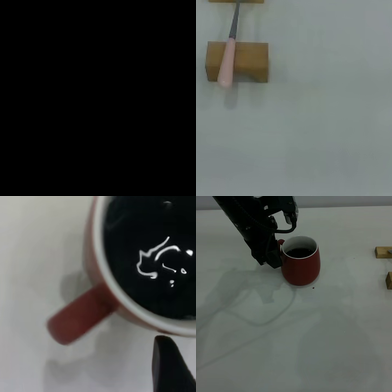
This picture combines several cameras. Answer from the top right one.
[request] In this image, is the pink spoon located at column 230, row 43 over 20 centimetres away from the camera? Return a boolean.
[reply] true
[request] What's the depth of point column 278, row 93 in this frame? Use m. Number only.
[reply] 0.550
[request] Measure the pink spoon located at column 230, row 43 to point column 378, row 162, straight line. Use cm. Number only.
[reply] 18.3
